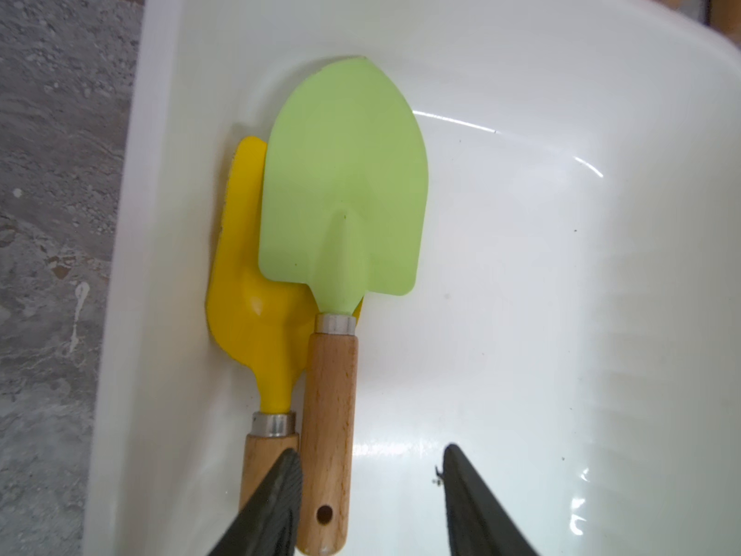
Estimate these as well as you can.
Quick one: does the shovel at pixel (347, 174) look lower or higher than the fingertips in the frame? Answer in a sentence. The shovel at pixel (347, 174) is higher in the frame.
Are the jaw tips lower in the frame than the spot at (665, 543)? No.
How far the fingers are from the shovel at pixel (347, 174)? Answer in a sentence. The distance from the fingertips to the shovel at pixel (347, 174) is 9.6 centimeters.
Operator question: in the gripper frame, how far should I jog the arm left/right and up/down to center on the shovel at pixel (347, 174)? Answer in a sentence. Move the gripper 1.0 centimeters to the left and 6.8 centimeters up.
